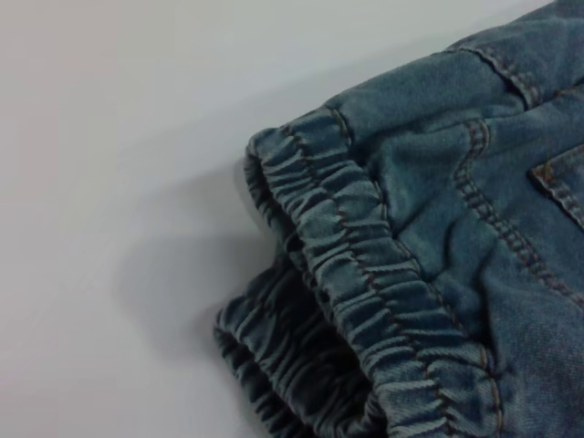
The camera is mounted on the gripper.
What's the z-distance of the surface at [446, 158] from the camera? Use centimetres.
21.9

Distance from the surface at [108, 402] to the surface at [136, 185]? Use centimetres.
9.3

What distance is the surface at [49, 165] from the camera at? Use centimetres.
25.0

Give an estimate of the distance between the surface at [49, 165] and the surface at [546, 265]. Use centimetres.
21.3

